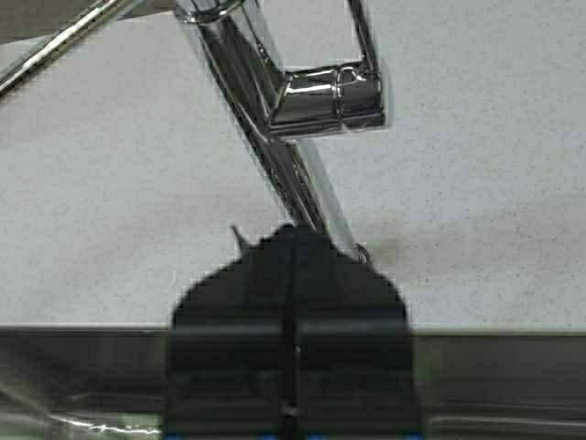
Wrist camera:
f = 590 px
I'm trying to figure out how much farther back point (166,258) is than the faucet lever at (330,95). Any idea? Use mm. Roughly is fine. Use a full sentence.
The distance from the camera to point (166,258) exceeds that to the faucet lever at (330,95) by 218 mm.
Tell me how far into the scene point (439,412) sits, measured from the camera. Use mm. Roughly is fine. Use a full sentence.
The estimated depth of point (439,412) from the camera is 498 mm.
What's the range from the camera to point (504,366)? Use mm. Roughly is fine. Use a full sentence.
Looking through the camera, point (504,366) is about 440 mm away.
For this image, is the camera closer to point (112,204) or not, when compared with point (428,298)?
no
distance from camera to point (546,168)? Use mm. Roughly is fine. Use a full sentence.
The depth of point (546,168) is 473 mm.
